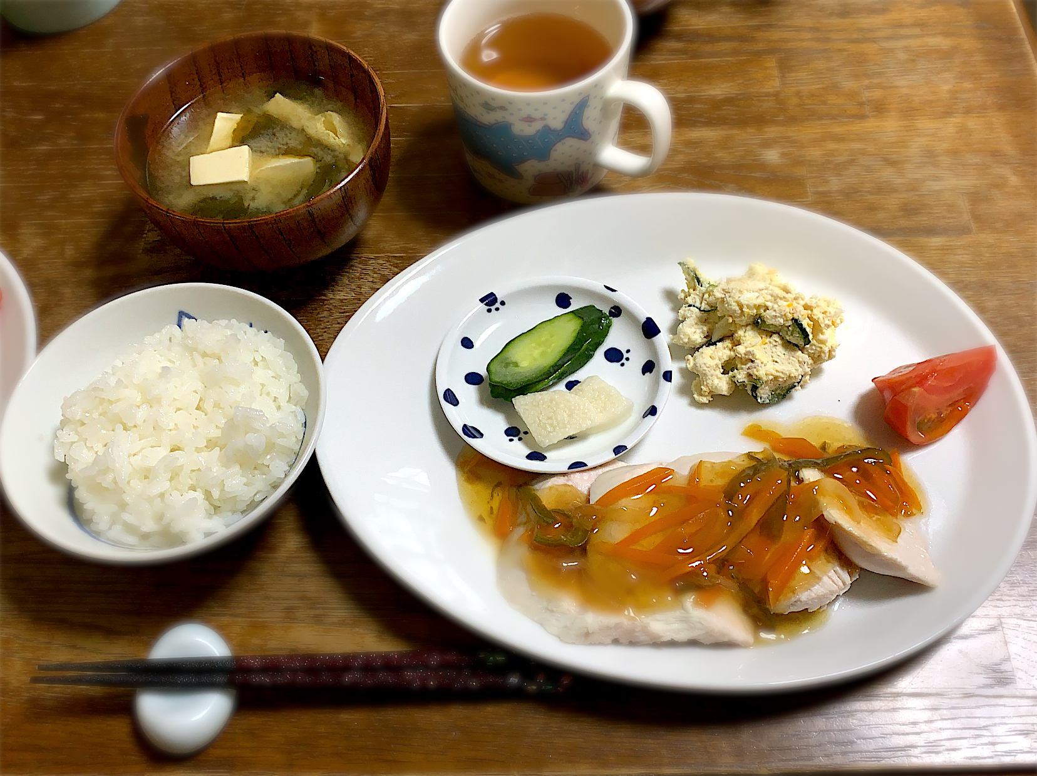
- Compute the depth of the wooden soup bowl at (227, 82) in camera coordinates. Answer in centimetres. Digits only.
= 42.4
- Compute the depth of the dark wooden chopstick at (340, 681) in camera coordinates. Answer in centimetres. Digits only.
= 33.0
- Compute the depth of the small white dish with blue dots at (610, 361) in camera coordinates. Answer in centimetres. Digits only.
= 40.4
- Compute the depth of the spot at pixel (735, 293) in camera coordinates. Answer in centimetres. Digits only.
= 38.7
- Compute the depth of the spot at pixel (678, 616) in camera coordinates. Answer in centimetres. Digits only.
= 33.1
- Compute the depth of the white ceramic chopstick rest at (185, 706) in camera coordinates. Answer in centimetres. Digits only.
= 32.9
